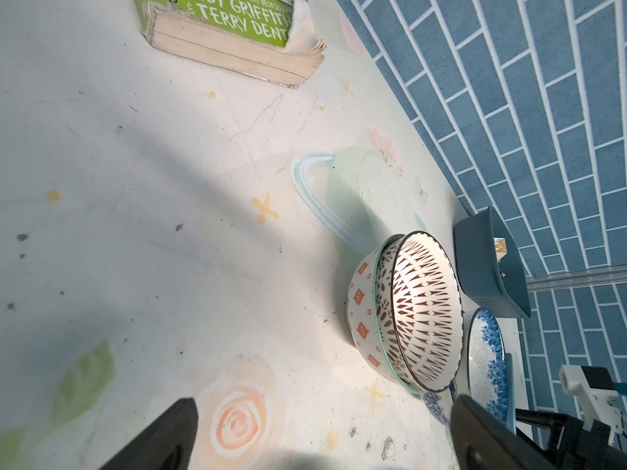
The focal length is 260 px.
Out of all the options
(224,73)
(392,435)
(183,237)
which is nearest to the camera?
(183,237)

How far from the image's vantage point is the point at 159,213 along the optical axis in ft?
0.495

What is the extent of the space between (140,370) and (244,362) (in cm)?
5.5

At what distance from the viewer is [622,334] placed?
60.8cm

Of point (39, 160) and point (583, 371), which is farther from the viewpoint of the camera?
point (583, 371)

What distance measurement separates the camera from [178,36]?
0.169 metres

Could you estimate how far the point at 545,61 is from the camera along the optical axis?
38.5 cm

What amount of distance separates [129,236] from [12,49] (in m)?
0.089

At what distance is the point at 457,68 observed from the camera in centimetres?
42.2

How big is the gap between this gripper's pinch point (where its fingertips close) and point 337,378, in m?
0.132

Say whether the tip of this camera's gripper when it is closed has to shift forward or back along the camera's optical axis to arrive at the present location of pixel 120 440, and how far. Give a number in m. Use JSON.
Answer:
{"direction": "forward", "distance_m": 0.023}

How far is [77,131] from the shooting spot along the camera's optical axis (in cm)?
13.6

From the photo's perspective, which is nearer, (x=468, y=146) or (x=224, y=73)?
(x=224, y=73)

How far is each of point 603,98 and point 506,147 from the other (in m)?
0.129

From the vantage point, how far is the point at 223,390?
15.0 cm

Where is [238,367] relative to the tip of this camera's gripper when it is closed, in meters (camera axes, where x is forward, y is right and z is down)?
(0.067, -0.049, 0.020)

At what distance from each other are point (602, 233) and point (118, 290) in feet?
2.912

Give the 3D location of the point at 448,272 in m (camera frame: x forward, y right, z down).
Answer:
(0.236, 0.125, 0.033)

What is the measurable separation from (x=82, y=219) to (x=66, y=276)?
26 mm

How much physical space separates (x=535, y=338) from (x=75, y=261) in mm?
996

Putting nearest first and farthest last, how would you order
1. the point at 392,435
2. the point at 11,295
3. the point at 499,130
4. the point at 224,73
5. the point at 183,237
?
the point at 11,295 → the point at 183,237 → the point at 224,73 → the point at 392,435 → the point at 499,130

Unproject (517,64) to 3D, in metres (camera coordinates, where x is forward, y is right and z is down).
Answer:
(0.397, 0.304, -0.237)

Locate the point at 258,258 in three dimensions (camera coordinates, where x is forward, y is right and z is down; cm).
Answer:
(18.8, -3.9, 1.6)

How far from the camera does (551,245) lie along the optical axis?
653 millimetres

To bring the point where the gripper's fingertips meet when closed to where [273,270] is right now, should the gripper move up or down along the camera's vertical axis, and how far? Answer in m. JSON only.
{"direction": "up", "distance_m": 0.031}

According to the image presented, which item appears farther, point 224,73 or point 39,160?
point 224,73

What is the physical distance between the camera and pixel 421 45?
411 mm
